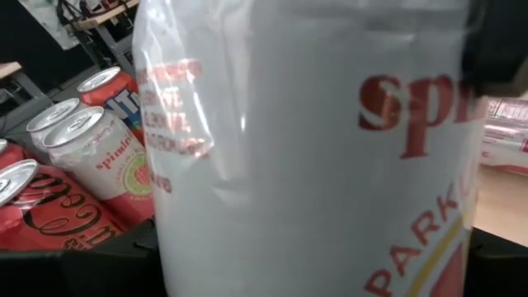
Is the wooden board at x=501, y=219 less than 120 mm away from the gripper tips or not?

No.

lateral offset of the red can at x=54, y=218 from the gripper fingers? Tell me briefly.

From here, 160 mm left.

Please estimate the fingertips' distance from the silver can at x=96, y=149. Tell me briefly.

Estimated at 189 mm.

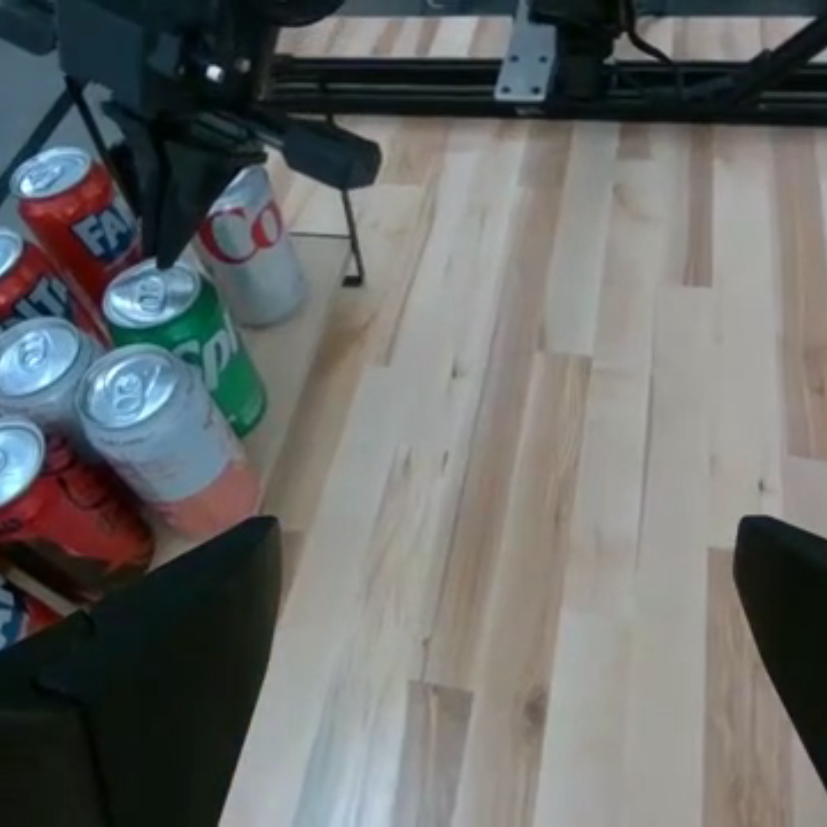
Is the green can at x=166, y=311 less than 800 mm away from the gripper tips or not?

Yes.

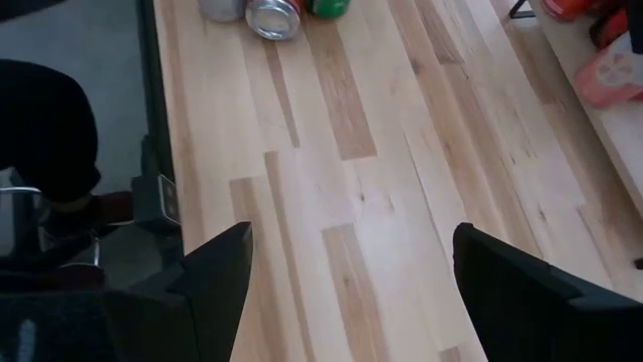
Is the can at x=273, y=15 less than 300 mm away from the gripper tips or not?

No.

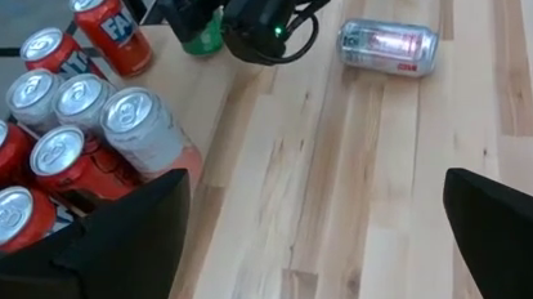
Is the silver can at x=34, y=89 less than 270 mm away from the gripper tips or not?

No.

